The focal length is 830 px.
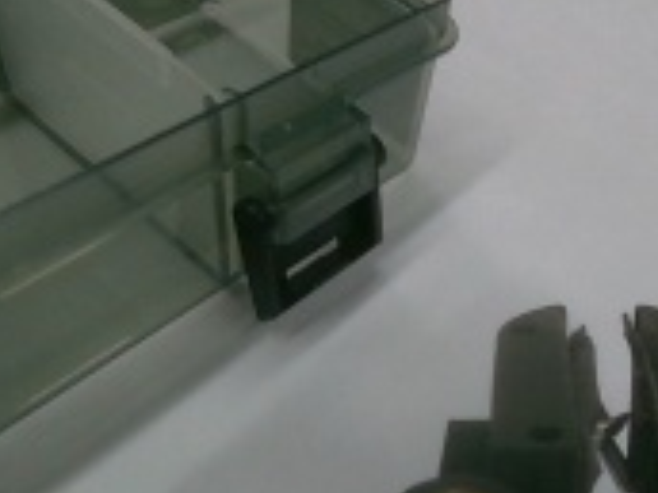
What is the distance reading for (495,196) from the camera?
0.172 meters

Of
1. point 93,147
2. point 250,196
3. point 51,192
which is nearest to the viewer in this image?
point 51,192

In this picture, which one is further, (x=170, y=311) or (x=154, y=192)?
(x=170, y=311)

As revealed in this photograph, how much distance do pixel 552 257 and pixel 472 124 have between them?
4.0 cm

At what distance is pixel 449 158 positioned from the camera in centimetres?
17.8

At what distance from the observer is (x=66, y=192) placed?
108 millimetres

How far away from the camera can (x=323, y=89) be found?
13.0 centimetres

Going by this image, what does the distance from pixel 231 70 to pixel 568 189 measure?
0.248ft

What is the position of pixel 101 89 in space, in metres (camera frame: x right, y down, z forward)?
(-0.035, -0.024, 0.146)

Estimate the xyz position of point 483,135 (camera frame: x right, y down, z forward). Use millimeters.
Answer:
(34, -25, 184)

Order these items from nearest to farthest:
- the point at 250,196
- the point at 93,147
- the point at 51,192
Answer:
the point at 51,192
the point at 250,196
the point at 93,147

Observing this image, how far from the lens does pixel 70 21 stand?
14.0 cm

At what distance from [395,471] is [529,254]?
5.5 centimetres

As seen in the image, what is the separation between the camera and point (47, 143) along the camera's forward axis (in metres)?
0.170

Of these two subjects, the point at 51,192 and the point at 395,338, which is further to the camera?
the point at 395,338

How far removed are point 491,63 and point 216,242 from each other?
0.097 m

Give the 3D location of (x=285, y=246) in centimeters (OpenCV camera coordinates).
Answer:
(-0.6, 0.0, 13.5)

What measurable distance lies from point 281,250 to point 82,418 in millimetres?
39

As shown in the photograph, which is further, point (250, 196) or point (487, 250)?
point (487, 250)

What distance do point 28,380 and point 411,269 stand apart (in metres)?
0.066

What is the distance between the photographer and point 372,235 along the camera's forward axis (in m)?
0.151

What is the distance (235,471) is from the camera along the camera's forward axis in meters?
0.129

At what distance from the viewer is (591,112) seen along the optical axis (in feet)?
0.634
